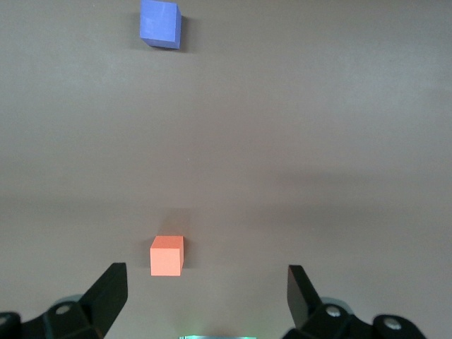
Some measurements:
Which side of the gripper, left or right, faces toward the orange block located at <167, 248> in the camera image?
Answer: left
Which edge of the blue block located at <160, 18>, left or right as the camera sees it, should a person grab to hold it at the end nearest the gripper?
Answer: right
